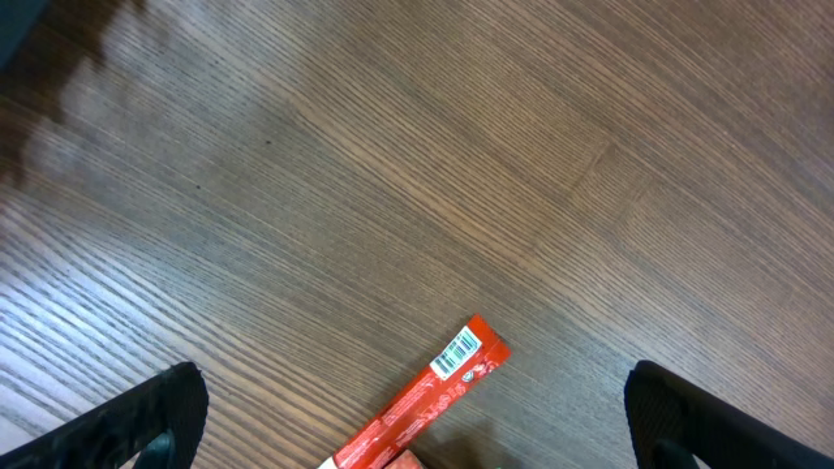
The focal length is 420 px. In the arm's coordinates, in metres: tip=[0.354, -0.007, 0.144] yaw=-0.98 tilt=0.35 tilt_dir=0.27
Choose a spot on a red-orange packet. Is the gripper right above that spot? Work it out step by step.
Red-orange packet: at (476, 352)
Going straight down, the gripper lands at: (387, 259)
Error right in the image ≈ 0.053 m
Error up in the image ≈ -0.057 m
Image right, in the arm's axes = (cos(yaw), sin(yaw)) = (cos(-0.98), sin(-0.98)) = (0.557, -0.830)
Image up, in the arm's axes = (-sin(yaw), cos(yaw)) = (0.830, 0.557)
Move = error right · image right + error up · image up = 0.053 · (0.557, -0.830) + (-0.057) · (0.830, 0.557) = (-0.018, -0.076) m
Goal = tip + move = (0.354, -0.007) + (-0.018, -0.076) = (0.336, -0.083) m
Distance to move = √((-0.018)² + (-0.076)²) = 0.078 m
Lined up (within 0.02 m)? 0.078 ≥ 0.02, so no
